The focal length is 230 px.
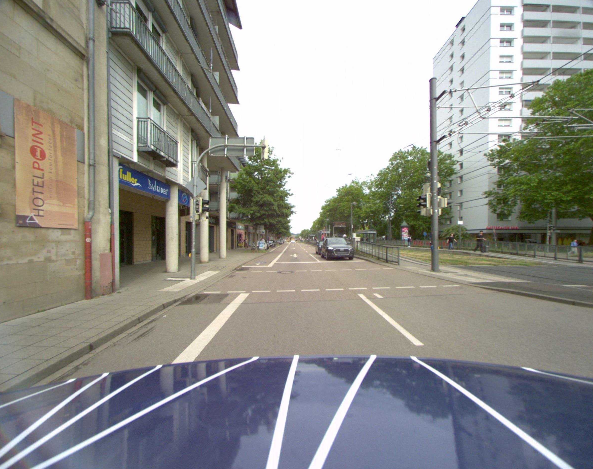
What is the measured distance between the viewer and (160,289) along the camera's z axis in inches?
292

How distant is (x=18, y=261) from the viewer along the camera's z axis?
3992mm

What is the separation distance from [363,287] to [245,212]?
67.1 ft

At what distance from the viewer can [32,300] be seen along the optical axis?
4.19 meters

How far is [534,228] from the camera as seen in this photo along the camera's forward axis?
132ft

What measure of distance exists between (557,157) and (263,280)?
3635 centimetres

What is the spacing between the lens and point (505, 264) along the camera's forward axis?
42.3 feet

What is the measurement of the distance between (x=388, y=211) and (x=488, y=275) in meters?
53.4

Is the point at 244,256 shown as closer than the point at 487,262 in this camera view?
No

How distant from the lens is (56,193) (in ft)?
15.3

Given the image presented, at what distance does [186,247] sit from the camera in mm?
20290

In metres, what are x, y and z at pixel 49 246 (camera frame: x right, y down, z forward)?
(-4.89, 0.24, 4.51)

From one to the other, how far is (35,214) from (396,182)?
54085 millimetres

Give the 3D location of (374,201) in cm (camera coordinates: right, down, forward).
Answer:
(1819, -761, 5382)

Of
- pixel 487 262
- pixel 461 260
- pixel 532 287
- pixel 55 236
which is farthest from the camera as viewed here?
pixel 461 260

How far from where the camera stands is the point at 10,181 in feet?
12.8

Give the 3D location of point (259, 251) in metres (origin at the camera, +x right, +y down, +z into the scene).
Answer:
(-4.47, 2.14, 27.63)

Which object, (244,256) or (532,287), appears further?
(244,256)

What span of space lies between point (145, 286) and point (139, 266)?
6.21 m

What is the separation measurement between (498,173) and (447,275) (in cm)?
4452

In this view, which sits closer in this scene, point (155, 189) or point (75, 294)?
point (75, 294)

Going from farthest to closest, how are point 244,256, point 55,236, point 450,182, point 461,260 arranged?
point 450,182 → point 244,256 → point 461,260 → point 55,236

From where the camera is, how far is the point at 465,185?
46.0 m
